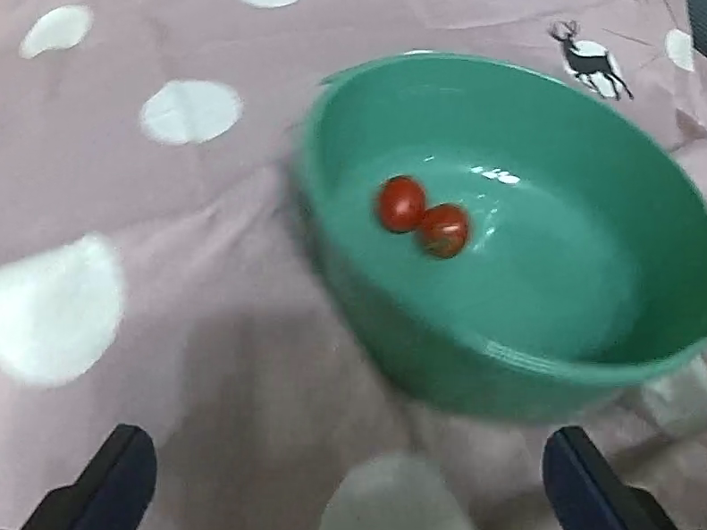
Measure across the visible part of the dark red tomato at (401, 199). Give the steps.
Real size ≈ 3.1 cm
Edge pixels: (401, 175), (401, 232)
Size in the image = 232 − 175 = 57 px
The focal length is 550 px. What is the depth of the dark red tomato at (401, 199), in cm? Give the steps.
Depth = focal length × real size ÷ size in the image = 550 × 3.1 ÷ 57 = 29.9 cm
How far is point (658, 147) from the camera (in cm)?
26.4
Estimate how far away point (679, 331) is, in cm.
21.7
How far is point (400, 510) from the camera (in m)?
0.18
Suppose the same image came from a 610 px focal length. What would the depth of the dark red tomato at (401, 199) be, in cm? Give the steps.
Depth = focal length × real size ÷ size in the image = 610 × 3.1 ÷ 57 = 33.2 cm
